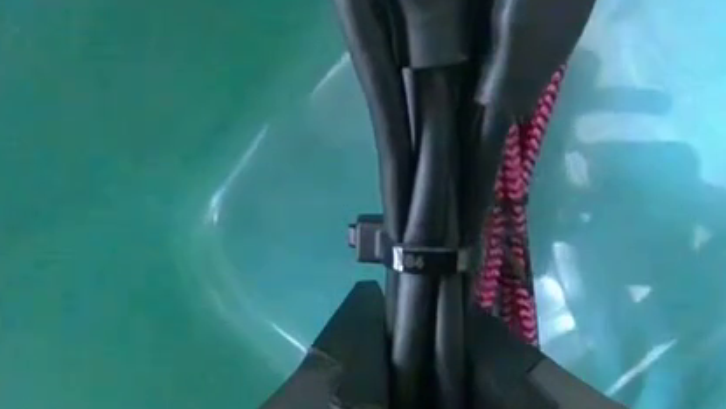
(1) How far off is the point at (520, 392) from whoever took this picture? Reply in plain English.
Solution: The point at (520, 392) is at a depth of 6.5 centimetres.
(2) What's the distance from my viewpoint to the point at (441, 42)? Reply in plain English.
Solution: The camera sees the point at (441, 42) at a depth of 7.0 centimetres.
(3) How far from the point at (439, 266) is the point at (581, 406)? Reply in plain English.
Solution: The point at (439, 266) lies at a distance from the point at (581, 406) of about 2.5 centimetres.
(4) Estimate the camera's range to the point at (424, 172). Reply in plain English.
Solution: Along the camera's viewing axis, the point at (424, 172) is 7.5 centimetres out.
